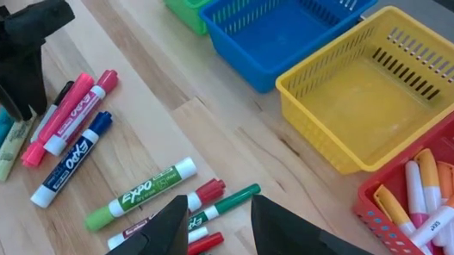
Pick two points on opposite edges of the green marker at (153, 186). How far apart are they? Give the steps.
Physical size ≈ 11.9 cm
Opposite edges: (85, 226), (194, 163)
Size in the image = sqrt((194 - 85)^2 + (226 - 163)^2) = 126 px
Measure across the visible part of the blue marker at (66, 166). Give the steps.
Physical size ≈ 11.9 cm
Opposite edges: (37, 204), (108, 113)
Size in the image = sqrt((108 - 37)^2 + (204 - 113)^2) = 115 px
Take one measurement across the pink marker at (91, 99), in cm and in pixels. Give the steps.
Physical size ≈ 11.8 cm
Opposite edges: (50, 151), (115, 71)
Size in the image = sqrt((115 - 50)^2 + (151 - 71)^2) = 103 px
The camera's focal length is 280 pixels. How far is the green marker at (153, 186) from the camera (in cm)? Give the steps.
Distance from the camera = focal length * physical size / size in the image = 280 * 11.9 / 126 = 26.4 cm
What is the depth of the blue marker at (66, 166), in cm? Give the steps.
Distance from the camera = focal length * physical size / size in the image = 280 * 11.9 / 115 = 29.0 cm
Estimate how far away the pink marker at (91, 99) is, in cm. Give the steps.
Distance from the camera = focal length * physical size / size in the image = 280 * 11.8 / 103 = 32.1 cm
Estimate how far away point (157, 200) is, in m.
0.283
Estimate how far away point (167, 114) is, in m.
0.322
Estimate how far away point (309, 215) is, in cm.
26.4
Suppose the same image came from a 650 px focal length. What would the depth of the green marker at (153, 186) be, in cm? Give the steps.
Distance from the camera = focal length * physical size / size in the image = 650 * 11.9 / 126 = 61.4 cm
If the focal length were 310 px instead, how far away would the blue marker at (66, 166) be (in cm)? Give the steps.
Distance from the camera = focal length * physical size / size in the image = 310 * 11.9 / 115 = 32.1 cm
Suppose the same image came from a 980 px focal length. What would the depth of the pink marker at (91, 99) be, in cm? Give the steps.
Distance from the camera = focal length * physical size / size in the image = 980 * 11.8 / 103 = 112.3 cm
